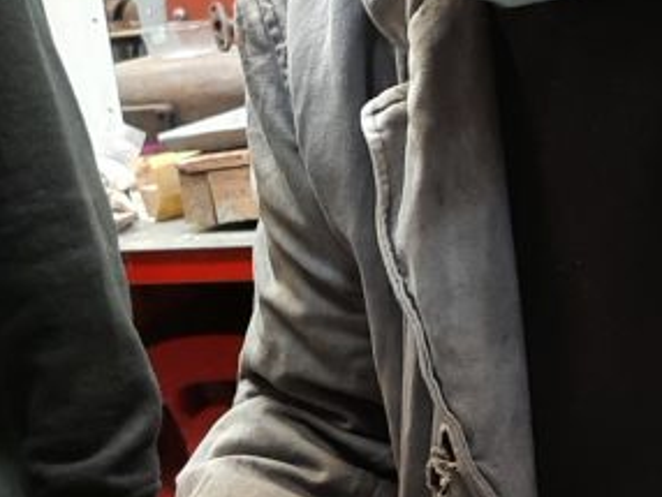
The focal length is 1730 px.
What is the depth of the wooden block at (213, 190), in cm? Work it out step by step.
Opposite edges: (218, 152), (218, 231)
Physical size ≈ 12.2 cm
Size in the image = 231 − 152 = 79 px
Depth = focal length × physical size / size in the image = 1730 × 12.2 / 79 = 267.2 cm
